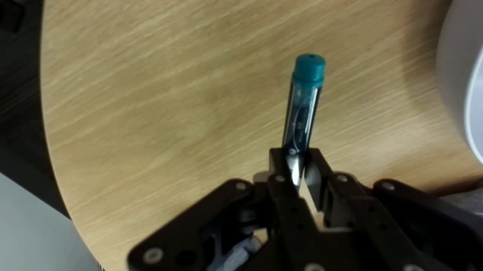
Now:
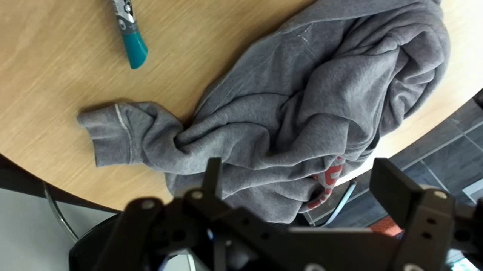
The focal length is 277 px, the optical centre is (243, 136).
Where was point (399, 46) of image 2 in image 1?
out of view
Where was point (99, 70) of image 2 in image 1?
hidden
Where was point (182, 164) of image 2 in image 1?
out of view
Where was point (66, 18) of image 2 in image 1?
[207, 151]
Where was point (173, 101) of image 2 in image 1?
hidden
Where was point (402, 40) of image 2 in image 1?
out of view
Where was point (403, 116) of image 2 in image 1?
out of view
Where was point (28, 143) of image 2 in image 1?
[115, 246]
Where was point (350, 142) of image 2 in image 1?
out of view
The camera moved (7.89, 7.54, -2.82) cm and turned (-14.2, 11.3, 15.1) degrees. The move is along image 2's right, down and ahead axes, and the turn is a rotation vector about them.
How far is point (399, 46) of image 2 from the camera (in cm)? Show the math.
In image 1: out of view, so can't triangulate
Estimated depth ≈ 32.4 cm
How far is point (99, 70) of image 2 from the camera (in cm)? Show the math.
In image 1: hidden, so can't triangulate
Estimated depth ≈ 28.8 cm
